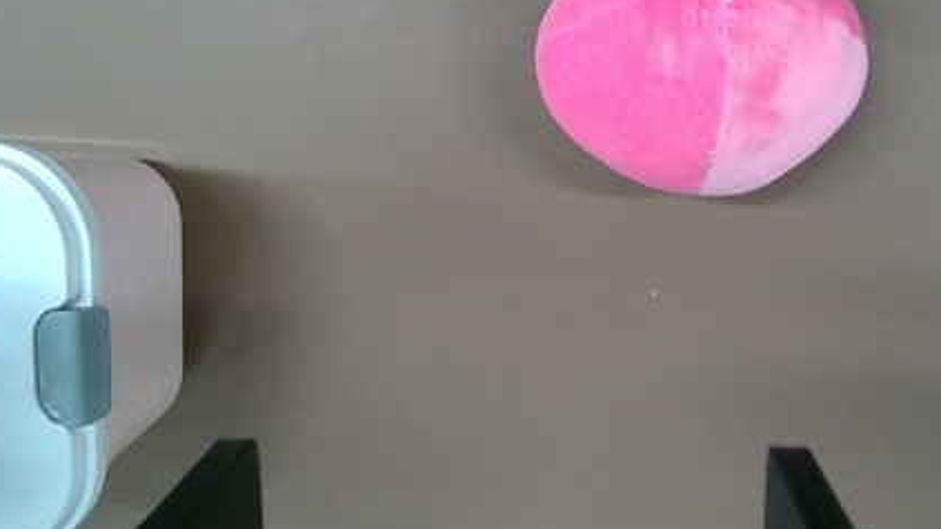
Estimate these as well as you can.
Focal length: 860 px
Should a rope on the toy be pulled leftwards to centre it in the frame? Yes
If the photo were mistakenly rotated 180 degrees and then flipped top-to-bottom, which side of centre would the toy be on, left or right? Left
